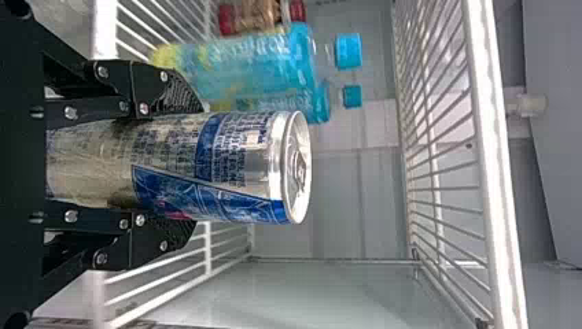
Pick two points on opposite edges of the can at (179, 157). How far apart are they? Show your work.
Real size ≈ 4.8 cm
Edges: (179, 115), (179, 218)
Size in pixels = 218 − 115 = 103 px
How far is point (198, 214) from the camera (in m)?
0.13
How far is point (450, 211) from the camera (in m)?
0.49
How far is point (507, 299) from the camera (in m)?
0.17
